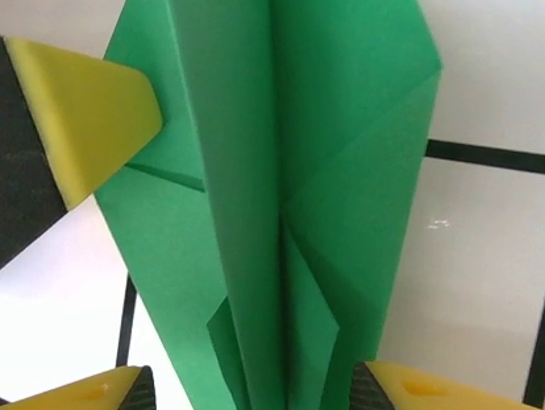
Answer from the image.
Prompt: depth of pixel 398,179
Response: 11.0 centimeters

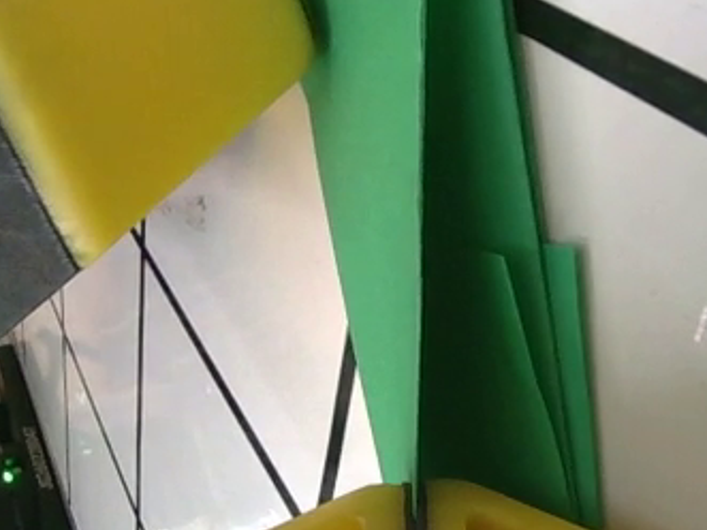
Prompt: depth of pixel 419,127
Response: 8.6 centimeters

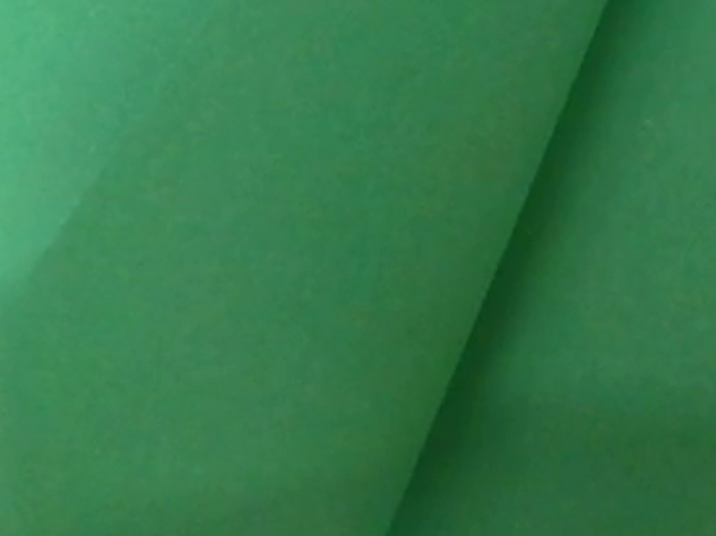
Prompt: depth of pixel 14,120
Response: 10.5 centimeters

